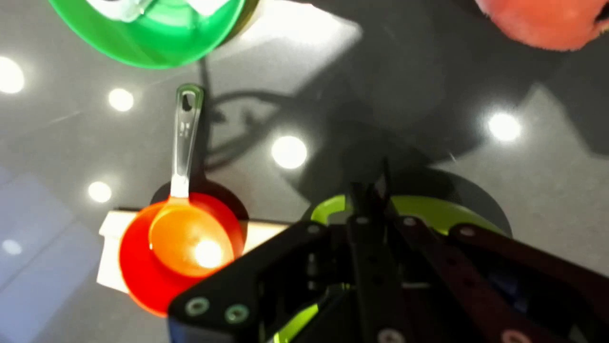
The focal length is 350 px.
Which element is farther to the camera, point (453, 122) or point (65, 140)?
point (65, 140)

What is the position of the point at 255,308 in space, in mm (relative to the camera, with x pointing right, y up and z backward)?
(-12, -34, -86)

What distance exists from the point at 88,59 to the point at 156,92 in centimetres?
5.2

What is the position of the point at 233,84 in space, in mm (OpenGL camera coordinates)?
(-53, 64, -258)

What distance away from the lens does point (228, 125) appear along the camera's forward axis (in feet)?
0.90

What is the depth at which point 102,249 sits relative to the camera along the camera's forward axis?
1.119ft

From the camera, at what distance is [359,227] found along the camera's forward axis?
0.403ft

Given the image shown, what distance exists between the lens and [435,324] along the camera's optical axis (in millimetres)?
83

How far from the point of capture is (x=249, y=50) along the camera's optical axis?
24.6 cm

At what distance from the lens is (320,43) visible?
240mm

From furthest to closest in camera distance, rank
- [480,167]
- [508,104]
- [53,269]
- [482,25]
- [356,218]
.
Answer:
[53,269] > [480,167] > [508,104] > [482,25] > [356,218]

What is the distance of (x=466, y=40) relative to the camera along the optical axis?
23.3 centimetres

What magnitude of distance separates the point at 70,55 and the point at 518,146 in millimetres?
339

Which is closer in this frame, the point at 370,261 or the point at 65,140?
the point at 370,261

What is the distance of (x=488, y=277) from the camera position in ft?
0.37

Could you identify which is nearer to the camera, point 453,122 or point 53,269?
point 453,122

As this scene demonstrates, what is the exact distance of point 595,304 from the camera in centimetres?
8.9

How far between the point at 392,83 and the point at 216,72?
12.7cm

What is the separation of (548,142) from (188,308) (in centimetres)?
28.0

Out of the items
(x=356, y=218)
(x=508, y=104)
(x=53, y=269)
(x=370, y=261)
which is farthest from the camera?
(x=53, y=269)

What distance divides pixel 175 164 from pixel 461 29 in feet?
0.73

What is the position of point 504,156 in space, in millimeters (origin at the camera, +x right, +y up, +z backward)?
(153, 12, -268)

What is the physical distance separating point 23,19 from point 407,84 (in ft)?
0.90
